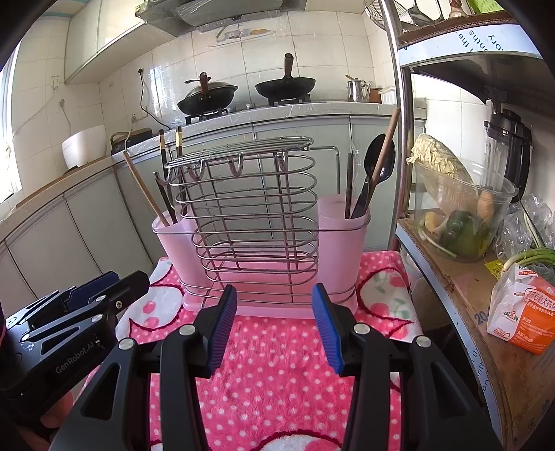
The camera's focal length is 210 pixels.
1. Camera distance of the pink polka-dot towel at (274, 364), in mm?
238
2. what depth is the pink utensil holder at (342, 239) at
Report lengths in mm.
212
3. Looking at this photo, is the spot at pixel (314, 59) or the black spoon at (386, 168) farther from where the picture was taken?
spot at pixel (314, 59)
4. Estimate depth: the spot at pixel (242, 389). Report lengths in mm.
212
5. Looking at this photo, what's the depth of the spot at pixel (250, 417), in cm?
17.5
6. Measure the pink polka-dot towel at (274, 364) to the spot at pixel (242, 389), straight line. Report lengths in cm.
5.3
